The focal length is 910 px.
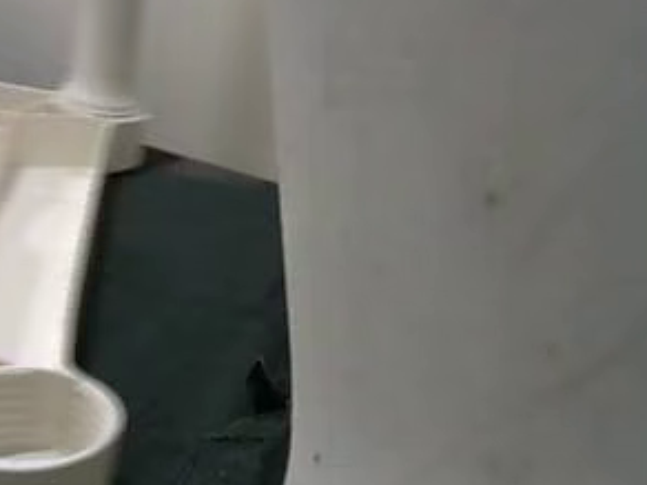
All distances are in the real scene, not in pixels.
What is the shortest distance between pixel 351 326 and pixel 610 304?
17 mm

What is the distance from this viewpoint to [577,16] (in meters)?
0.050

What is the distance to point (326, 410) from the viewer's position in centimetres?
6.1

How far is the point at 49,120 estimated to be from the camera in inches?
20.93

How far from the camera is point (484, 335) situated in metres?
0.054

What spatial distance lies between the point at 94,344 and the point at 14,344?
0.152 ft

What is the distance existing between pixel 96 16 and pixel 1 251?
144mm

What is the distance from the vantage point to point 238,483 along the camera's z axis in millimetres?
76

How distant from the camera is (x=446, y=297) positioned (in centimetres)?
5.5

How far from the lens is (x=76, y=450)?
0.993 feet

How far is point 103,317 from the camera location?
1.419 ft

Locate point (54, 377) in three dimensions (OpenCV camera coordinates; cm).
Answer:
(-8.4, 4.3, 30.3)

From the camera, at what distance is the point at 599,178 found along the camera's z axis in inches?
1.99

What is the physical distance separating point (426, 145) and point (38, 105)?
1.725 ft

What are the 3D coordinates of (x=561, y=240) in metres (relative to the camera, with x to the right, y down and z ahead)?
(0.014, 0.000, 0.052)

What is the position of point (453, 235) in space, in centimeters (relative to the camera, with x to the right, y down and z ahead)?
(0.8, 0.0, 5.4)

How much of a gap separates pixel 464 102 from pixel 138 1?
0.481m
